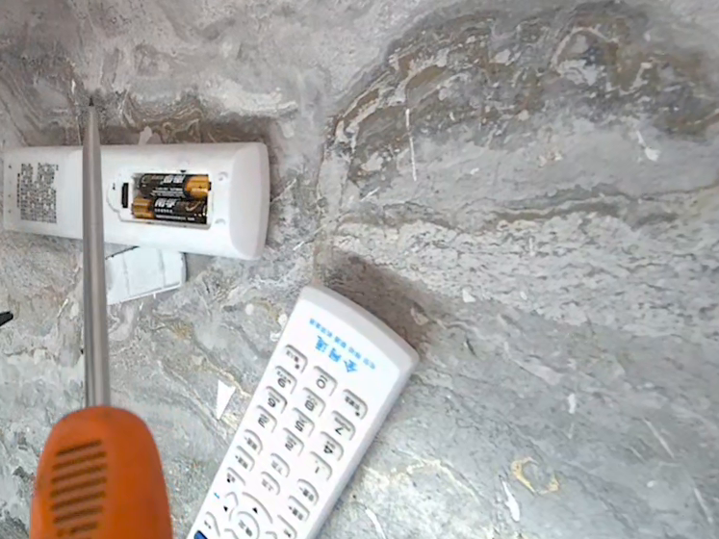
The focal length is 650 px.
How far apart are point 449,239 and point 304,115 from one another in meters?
0.076

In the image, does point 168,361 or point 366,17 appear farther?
point 168,361

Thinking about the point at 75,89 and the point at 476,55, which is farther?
the point at 75,89

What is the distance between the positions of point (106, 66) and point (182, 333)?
0.144 metres

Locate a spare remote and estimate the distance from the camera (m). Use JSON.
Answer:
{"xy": [297, 448], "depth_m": 0.283}

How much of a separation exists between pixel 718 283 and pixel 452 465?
0.336 feet

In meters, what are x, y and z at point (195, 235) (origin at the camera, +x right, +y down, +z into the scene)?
(-0.074, -0.014, 0.292)

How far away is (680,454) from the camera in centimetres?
25.7

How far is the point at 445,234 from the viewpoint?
27.4 centimetres

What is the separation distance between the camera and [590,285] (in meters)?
0.259

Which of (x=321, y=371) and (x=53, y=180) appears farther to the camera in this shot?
(x=53, y=180)

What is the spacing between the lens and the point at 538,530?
0.276 m

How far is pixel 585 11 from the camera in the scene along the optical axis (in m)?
0.248

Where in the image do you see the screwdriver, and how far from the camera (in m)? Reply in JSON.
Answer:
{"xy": [102, 517], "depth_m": 0.082}

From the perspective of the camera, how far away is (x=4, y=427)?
40.1 centimetres

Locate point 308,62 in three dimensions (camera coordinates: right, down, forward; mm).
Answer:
(-23, -83, 285)

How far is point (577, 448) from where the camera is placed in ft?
0.876

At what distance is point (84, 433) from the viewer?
0.294 feet

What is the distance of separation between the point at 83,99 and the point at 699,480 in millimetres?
302
